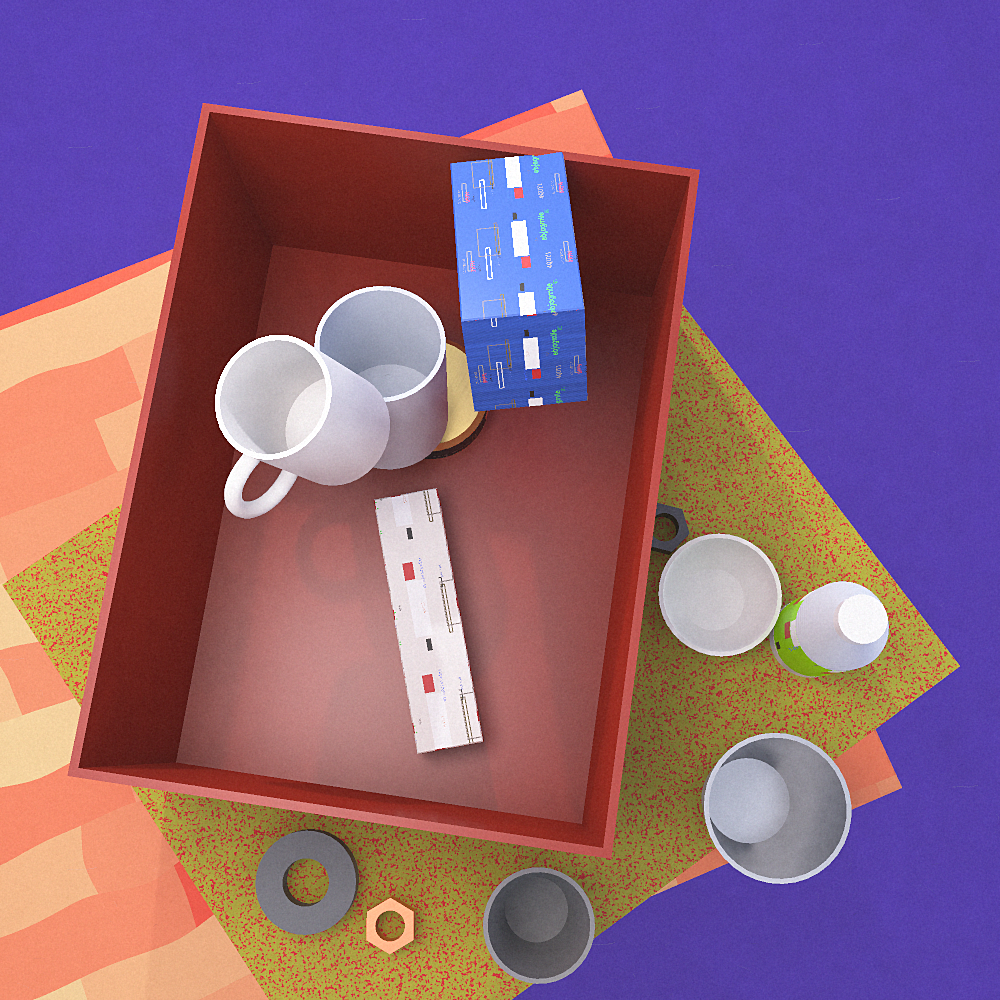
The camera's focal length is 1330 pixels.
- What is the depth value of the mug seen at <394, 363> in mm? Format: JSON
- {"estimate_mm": 951}
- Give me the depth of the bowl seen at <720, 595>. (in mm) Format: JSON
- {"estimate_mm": 960}
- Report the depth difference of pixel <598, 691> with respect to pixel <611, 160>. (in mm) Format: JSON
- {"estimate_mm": 159}
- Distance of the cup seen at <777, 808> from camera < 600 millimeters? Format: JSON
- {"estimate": false}
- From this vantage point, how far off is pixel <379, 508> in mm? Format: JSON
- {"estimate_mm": 934}
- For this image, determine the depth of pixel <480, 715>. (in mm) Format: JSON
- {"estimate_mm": 947}
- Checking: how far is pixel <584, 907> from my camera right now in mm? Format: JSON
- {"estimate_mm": 855}
